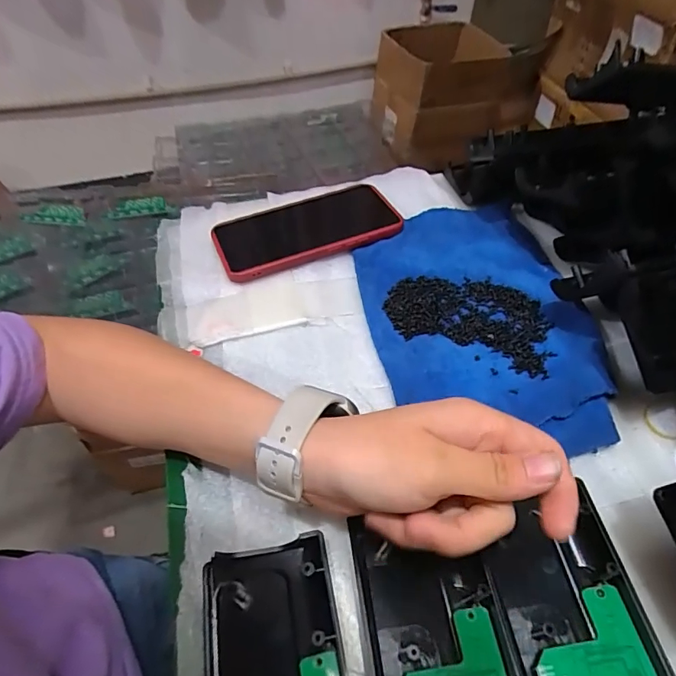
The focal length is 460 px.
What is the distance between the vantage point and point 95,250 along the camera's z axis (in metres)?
0.856

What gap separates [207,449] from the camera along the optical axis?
252 mm

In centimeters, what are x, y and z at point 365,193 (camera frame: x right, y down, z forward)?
(2.7, -14.0, 45.2)

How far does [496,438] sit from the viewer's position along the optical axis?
0.206m

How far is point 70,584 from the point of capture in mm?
376

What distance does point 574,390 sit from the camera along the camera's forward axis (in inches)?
12.09

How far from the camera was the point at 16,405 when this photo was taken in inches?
11.10

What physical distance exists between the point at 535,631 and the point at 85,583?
1.152 ft

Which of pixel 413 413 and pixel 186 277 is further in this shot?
pixel 186 277

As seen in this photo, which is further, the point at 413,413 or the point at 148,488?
the point at 148,488

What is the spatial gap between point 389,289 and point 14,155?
1.502 m

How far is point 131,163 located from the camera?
4.983 ft

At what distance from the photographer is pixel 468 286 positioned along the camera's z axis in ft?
1.251

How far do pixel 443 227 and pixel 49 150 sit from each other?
1.471 meters

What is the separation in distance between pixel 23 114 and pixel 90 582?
1.476 m

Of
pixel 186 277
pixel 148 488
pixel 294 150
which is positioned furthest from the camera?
pixel 294 150

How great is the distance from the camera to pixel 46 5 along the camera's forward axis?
1216 millimetres

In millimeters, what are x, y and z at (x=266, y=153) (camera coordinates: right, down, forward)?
(-221, -569, 1435)

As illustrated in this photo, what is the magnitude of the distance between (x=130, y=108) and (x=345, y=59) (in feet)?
2.300

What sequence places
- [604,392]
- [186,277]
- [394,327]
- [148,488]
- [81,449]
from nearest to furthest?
[604,392]
[394,327]
[186,277]
[148,488]
[81,449]

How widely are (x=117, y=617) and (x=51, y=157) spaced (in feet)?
4.909

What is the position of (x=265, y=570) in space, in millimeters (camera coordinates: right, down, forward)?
(-39, 127, 249)
